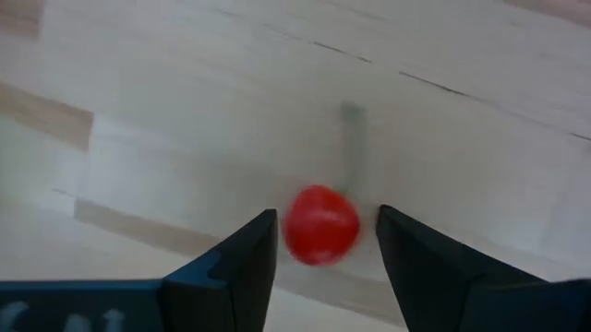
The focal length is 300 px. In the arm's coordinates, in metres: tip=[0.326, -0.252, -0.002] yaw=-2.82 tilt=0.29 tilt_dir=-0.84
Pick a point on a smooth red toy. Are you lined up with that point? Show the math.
Smooth red toy: pixel (320, 224)
Going straight down, the gripper lands at: (326, 221)
Offset right in the image ≈ -0.001 m
Offset up in the image ≈ 0.001 m
Image right, in the arm's axes = (cos(yaw), sin(yaw)) = (cos(-2.82), sin(-2.82)) = (-0.949, -0.316)
Image up, in the arm's axes = (-sin(yaw), cos(yaw)) = (0.316, -0.949)
Move = offset right · image right + offset up · image up = -0.001 · (-0.949, -0.316) + 0.001 · (0.316, -0.949) = (0.001, -0.001) m
Target = tip + move = (0.326, -0.252) + (0.001, -0.001) = (0.327, -0.253) m
Distance to move = √(0.001² + (-0.001)²) = 0.001 m
Lined up (within 0.02 m)? 0.001 < 0.02, so yes
